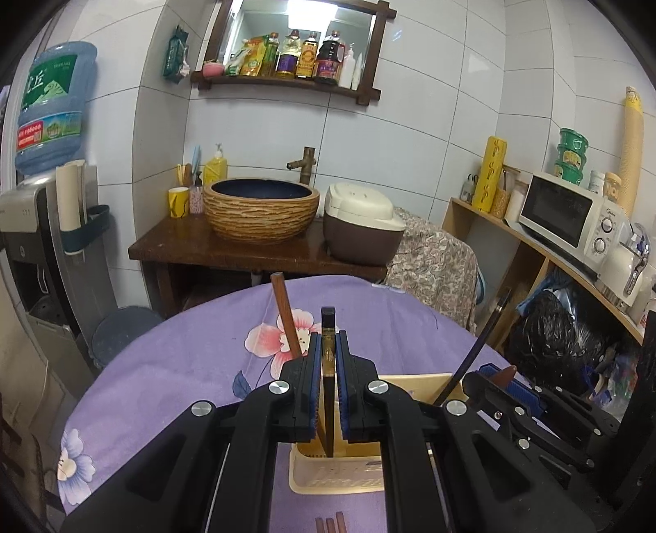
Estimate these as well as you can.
Q1. From the camera's point of view, is the spot at pixel (358, 400) or the spot at pixel (379, 276) farther away?
A1. The spot at pixel (379, 276)

Q2. From the camera's point of view, is the spot at pixel (499, 155) or the spot at pixel (167, 257) farther away?
A2. The spot at pixel (499, 155)

Q3. From the camera's point of view, is the spot at pixel (331, 199) or the spot at pixel (477, 227) farther away?
A3. The spot at pixel (477, 227)

Q4. Measure the spot at pixel (320, 300) to the spot at pixel (167, 257), straight line. Measure in centimetres. A rough figure will do.
A4. 46 cm

Q5. What's the range from the camera to the spot at pixel (320, 300), in centimetres? A rough figure will do.
A5. 51 cm

